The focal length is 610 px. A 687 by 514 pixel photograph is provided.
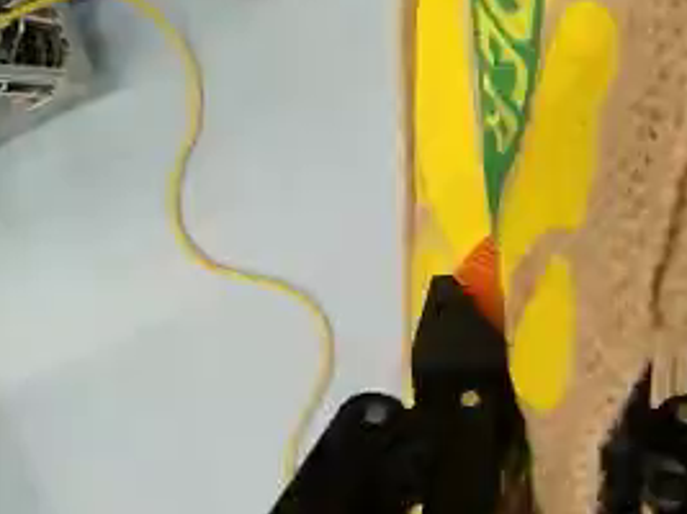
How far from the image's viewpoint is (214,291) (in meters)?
1.199

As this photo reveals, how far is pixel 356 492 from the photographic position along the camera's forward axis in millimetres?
123

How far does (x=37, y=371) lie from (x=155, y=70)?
619 millimetres

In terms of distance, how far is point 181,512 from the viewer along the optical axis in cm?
132.1

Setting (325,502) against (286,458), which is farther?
(286,458)

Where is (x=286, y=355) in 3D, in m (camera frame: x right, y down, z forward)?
(-0.084, 0.162, 1.163)

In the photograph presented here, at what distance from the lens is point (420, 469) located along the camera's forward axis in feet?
0.423

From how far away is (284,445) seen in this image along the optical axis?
3.936ft

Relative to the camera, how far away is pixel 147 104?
46.47 inches

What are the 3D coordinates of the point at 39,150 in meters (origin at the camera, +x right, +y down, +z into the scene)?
(-0.529, -0.206, 1.301)

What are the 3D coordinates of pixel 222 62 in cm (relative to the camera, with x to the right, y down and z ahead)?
(-19.9, -33.1, 110.4)

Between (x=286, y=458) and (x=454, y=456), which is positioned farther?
(x=286, y=458)

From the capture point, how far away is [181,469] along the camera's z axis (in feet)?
4.273

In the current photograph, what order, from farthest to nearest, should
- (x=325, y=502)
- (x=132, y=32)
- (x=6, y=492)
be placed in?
(x=6, y=492) → (x=132, y=32) → (x=325, y=502)

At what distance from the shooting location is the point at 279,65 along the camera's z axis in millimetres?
1060

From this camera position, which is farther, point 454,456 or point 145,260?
point 145,260

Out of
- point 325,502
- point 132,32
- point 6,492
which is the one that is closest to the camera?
point 325,502

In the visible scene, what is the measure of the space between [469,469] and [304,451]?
3.624 ft

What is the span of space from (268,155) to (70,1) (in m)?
0.460

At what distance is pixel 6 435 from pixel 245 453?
1.676 ft

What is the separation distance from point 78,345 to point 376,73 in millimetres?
762

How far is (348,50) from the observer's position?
1.001 metres

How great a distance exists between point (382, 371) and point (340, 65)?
20.07 inches
